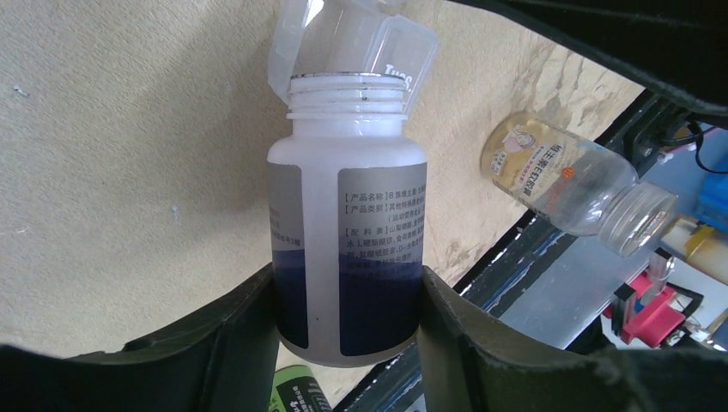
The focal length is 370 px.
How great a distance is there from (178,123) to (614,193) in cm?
20.0

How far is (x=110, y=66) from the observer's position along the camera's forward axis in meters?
0.109

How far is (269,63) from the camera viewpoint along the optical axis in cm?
13.3

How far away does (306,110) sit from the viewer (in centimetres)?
10.0

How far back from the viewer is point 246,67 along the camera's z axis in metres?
0.130

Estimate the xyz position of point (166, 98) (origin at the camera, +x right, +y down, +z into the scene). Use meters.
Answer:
(-0.067, -0.036, 0.121)

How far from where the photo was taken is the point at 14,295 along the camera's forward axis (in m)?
0.129

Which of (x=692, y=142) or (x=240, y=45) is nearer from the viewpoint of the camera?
(x=240, y=45)

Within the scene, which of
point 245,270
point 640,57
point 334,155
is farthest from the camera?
point 245,270

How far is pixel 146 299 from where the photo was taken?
160 millimetres

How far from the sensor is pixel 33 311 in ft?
0.446

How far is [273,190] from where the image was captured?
0.349 feet

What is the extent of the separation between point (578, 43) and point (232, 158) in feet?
0.396

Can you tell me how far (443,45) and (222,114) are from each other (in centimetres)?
10.4

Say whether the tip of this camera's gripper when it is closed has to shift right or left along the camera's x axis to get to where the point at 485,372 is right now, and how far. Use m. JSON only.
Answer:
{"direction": "right", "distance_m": 0.027}

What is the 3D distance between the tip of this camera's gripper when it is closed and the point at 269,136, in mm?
63

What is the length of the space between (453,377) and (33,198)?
0.136m

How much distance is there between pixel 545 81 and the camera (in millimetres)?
233

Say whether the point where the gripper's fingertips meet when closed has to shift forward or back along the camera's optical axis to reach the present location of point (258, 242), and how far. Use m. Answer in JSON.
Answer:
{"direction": "forward", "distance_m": 0.029}

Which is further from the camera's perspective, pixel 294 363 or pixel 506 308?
pixel 506 308

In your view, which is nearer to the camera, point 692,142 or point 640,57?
point 640,57

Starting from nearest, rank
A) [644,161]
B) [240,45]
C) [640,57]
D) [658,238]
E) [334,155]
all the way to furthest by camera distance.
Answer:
[640,57] < [334,155] < [240,45] < [644,161] < [658,238]

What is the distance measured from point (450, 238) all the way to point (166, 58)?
213 millimetres

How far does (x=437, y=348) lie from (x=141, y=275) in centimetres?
12.5

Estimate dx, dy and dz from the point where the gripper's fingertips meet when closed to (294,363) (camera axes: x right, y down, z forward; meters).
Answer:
(-0.044, 0.082, 0.104)

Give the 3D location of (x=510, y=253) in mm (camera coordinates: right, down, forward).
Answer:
(131, 42, 343)

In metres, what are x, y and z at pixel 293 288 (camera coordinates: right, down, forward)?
(-0.022, 0.024, 0.109)
